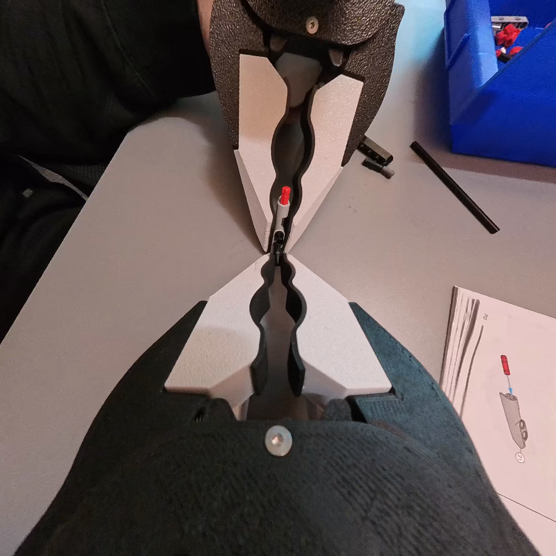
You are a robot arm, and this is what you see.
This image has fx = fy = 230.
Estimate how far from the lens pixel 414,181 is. 18.7 centimeters
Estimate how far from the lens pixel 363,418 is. 5.8 centimeters
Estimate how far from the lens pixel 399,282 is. 16.0 centimeters
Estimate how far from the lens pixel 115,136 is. 20.9 centimeters
